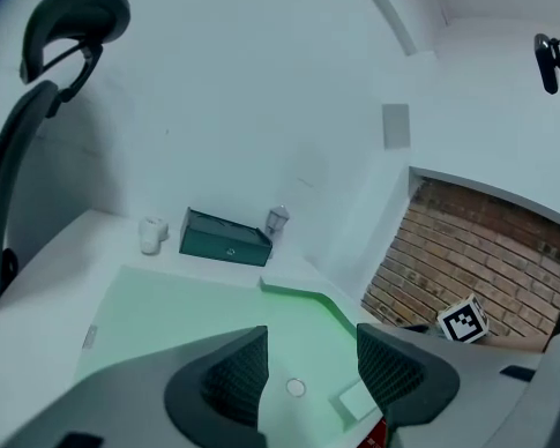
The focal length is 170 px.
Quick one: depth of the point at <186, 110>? roughly 41.1 centimeters
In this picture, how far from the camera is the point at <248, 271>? roughly 46.0 centimeters
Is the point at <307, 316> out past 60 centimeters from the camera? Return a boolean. false
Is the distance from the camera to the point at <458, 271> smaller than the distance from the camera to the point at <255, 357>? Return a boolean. false
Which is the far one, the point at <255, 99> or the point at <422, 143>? the point at <422, 143>
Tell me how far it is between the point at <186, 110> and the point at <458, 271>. roughly 115.3 centimeters
